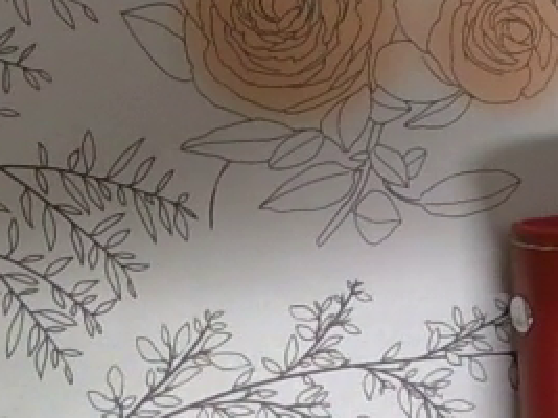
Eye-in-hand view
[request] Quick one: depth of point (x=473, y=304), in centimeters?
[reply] 15.6 cm.
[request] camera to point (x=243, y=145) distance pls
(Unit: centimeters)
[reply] 14.4 cm.
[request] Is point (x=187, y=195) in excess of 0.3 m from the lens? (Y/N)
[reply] N.
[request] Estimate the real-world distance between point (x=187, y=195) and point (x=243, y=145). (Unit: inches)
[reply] 0.5 in.
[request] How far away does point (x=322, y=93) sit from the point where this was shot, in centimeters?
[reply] 14.6 cm.
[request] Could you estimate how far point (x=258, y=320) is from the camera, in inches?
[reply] 5.8 in.
